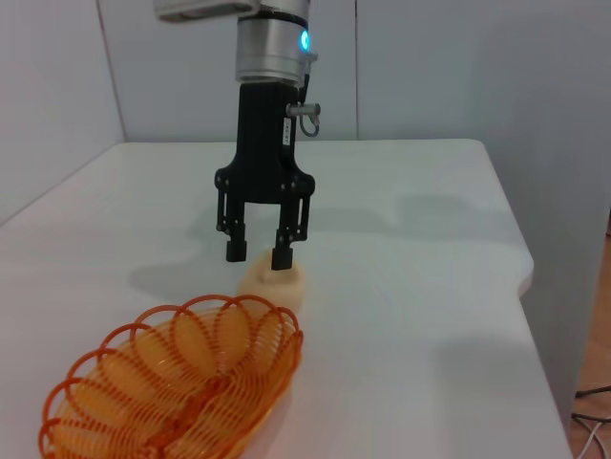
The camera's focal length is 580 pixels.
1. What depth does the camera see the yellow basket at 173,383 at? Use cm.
38.3 cm
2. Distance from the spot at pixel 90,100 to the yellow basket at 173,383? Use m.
0.592 m
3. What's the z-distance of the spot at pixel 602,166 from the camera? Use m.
0.865 m
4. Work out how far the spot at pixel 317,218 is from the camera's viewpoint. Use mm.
667 mm
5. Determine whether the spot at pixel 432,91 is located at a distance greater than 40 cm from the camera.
yep
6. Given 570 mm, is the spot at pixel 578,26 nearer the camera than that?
nope
